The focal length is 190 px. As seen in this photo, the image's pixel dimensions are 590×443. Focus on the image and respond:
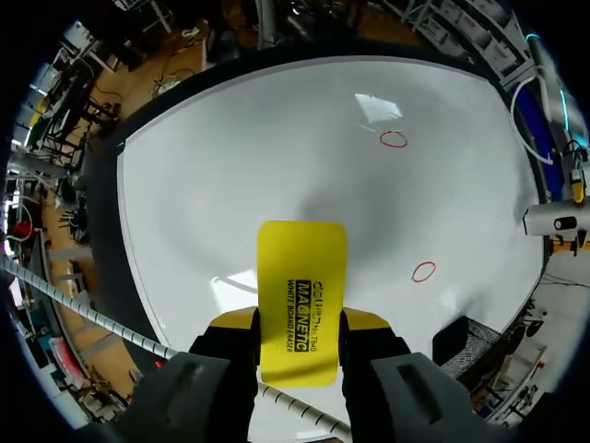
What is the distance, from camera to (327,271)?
0.094 meters

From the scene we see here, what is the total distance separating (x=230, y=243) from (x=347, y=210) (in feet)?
0.411

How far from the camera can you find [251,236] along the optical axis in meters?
0.193

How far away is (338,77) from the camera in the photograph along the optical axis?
0.662 ft

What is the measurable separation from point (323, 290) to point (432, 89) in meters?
0.350

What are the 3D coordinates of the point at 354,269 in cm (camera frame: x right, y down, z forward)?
(5.6, 4.5, 19.2)

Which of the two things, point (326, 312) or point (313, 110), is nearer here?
point (326, 312)

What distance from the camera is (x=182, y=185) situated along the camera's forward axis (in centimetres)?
19.4

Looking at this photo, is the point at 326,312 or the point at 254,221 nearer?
the point at 326,312

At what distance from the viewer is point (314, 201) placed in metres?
0.195

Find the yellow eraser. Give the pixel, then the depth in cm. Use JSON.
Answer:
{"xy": [302, 278], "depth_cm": 9.3}

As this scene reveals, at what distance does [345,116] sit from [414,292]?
0.222 metres

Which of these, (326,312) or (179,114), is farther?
(179,114)

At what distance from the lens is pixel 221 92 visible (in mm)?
200

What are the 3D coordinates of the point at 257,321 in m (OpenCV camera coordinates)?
(-0.022, 0.049, 0.089)

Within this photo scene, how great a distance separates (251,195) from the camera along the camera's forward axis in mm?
194

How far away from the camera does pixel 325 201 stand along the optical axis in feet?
0.639

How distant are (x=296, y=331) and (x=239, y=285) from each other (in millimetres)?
119
